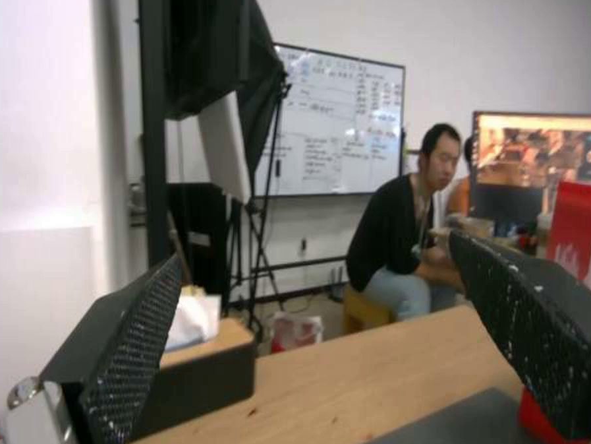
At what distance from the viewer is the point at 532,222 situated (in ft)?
4.539

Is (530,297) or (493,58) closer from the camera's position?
(530,297)

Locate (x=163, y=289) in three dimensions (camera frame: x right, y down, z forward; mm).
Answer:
(-43, 16, 102)

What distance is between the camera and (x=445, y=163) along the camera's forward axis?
164.0 cm

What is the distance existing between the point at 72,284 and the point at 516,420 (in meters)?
0.693

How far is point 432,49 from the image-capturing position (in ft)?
9.947

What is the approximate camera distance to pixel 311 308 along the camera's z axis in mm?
2837

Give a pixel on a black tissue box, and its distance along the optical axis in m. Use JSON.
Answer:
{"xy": [201, 367], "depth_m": 0.501}

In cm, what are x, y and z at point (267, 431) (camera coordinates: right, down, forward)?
(-4.3, 24.3, 49.2)

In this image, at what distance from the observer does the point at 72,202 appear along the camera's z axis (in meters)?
0.453

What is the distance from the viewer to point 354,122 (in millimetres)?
2779

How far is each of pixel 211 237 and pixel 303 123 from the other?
100.4 cm

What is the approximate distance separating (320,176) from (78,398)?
8.836ft

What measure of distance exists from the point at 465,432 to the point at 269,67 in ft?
3.678

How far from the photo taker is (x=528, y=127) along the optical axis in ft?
4.532

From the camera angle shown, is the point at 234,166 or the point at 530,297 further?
the point at 234,166

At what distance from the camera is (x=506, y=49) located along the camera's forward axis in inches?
132.09

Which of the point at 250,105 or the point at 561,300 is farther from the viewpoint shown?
the point at 250,105
